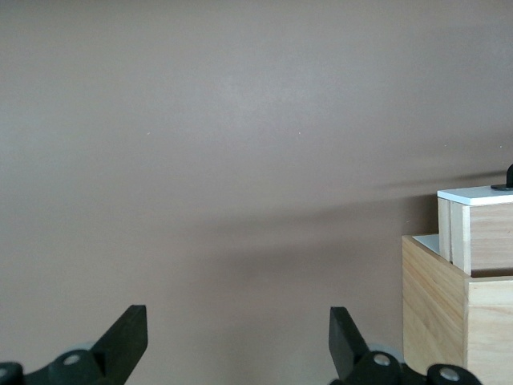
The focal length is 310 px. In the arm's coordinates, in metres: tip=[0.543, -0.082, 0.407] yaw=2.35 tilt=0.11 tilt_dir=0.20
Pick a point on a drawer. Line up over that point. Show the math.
Drawer: at (482, 228)
Spot straight below the gripper: (267, 188)
Offset right in the picture ≈ 0.277 m
Offset up in the picture ≈ -0.026 m
Picture right, in the arm's axes = (cos(yaw), sin(yaw)) = (cos(2.35), sin(2.35)) = (-0.703, 0.711)
Picture up, in the arm's axes = (-sin(yaw), cos(yaw)) = (-0.711, -0.703)
Move = offset right * picture right + offset up * picture up = 0.277 * (-0.703, 0.711) + (-0.026) * (-0.711, -0.703) = (-0.176, 0.215) m
New position = tip + move = (0.543, -0.082) + (-0.176, 0.215) = (0.367, 0.133) m
Length of the move = sqrt((-0.176)^2 + 0.215^2) = 0.278 m
Lined up before the move (within 0.02 m)? 0.278 >= 0.02, so no
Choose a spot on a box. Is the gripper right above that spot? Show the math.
Box: at (449, 313)
Spot straight below the gripper: (267, 188)
Offset right in the picture ≈ 0.250 m
Offset up in the picture ≈ -0.146 m
Picture right, in the arm's axes = (cos(yaw), sin(yaw)) = (cos(2.35), sin(2.35)) = (-0.703, 0.711)
Picture up, in the arm's axes = (-sin(yaw), cos(yaw)) = (-0.711, -0.703)
Move = offset right * picture right + offset up * picture up = 0.250 * (-0.703, 0.711) + (-0.146) * (-0.711, -0.703) = (-0.072, 0.280) m
New position = tip + move = (0.543, -0.082) + (-0.072, 0.280) = (0.471, 0.198) m
Length of the move = sqrt((-0.072)^2 + 0.280^2) = 0.289 m
Lined up (within 0.02 m)? 0.289 >= 0.02, so no
